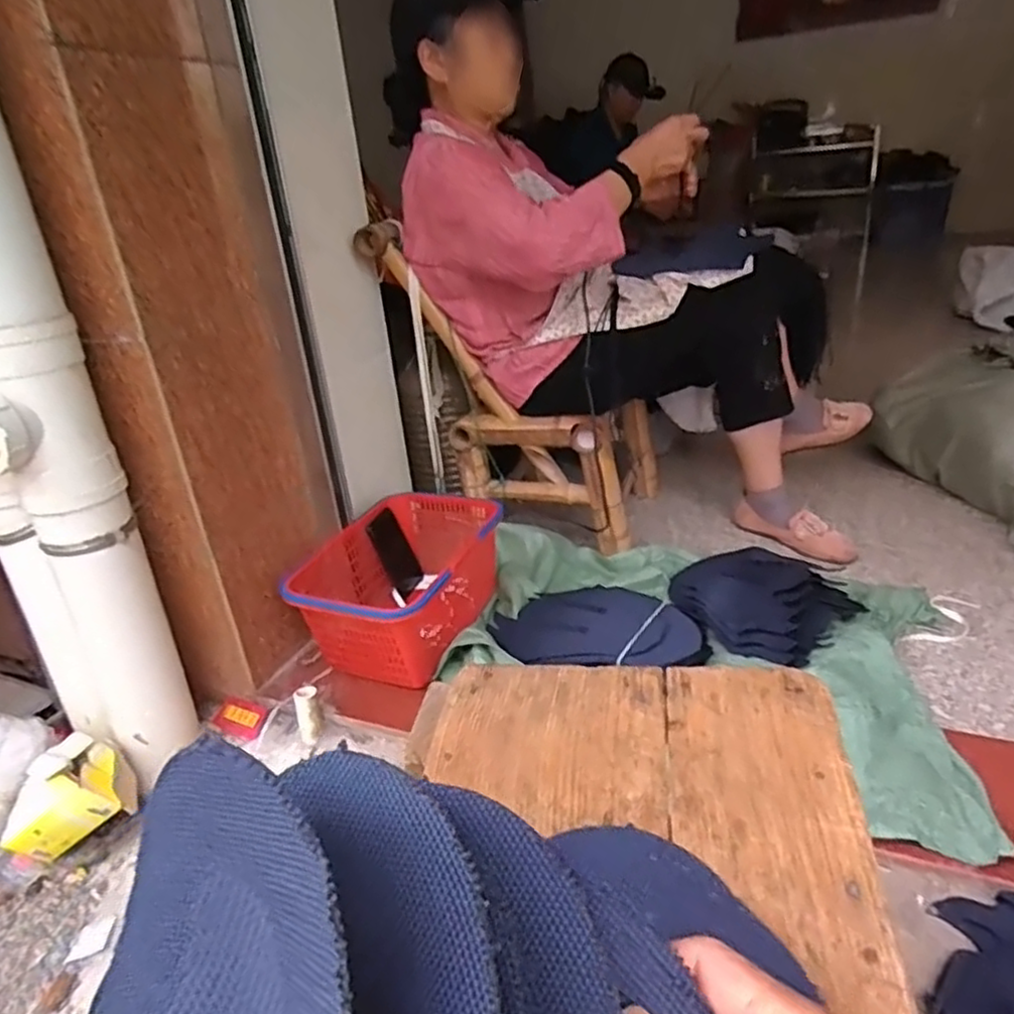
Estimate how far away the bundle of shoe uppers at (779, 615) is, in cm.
111.2
